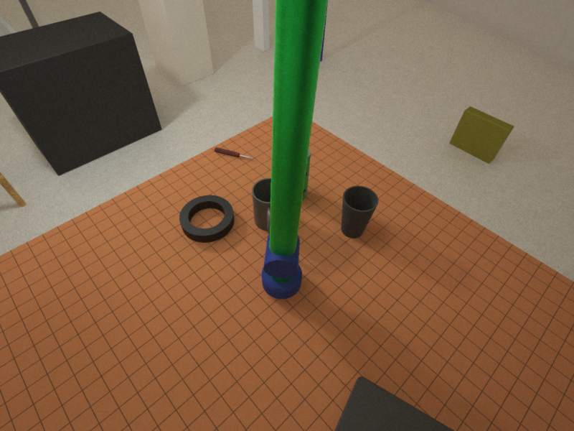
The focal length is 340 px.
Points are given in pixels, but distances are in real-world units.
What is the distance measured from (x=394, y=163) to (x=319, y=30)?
160.5cm

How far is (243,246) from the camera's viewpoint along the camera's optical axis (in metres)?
0.706

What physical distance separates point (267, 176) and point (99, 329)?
47.2 centimetres

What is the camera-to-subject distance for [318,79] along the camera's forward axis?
2.348 m

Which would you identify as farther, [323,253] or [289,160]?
[323,253]

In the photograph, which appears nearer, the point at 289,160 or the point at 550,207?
the point at 289,160

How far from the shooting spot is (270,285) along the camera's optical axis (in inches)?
24.06

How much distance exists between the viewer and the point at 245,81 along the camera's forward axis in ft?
7.577

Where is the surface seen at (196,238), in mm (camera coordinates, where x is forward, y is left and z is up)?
(701, 184, -46)

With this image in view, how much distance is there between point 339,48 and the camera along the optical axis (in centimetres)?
265.8

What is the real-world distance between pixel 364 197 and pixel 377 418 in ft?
1.272

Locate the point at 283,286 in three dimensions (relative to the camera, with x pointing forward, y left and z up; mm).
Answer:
(610, 7, -125)

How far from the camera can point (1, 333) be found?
58.1 cm

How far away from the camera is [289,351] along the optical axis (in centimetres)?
57.1

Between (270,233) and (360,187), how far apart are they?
0.250 metres

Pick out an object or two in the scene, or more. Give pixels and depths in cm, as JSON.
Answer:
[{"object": "screwdriver", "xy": [229, 153], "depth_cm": 88.0}, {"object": "cup", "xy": [354, 217], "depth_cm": 66.3}]

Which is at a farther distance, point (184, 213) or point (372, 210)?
point (184, 213)

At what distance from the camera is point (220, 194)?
31.49 inches
